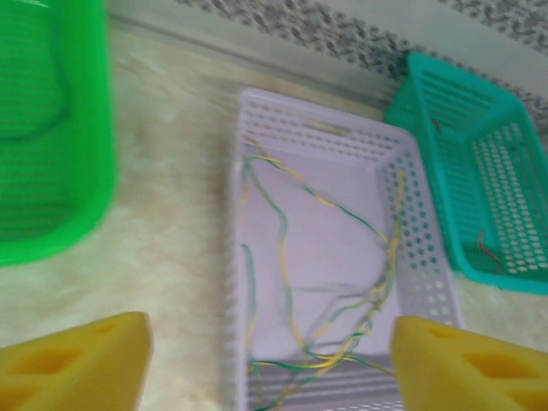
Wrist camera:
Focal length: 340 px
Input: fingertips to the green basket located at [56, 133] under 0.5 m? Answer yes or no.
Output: yes
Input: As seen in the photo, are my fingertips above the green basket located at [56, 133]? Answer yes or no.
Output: no
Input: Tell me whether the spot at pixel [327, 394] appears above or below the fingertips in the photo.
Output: below
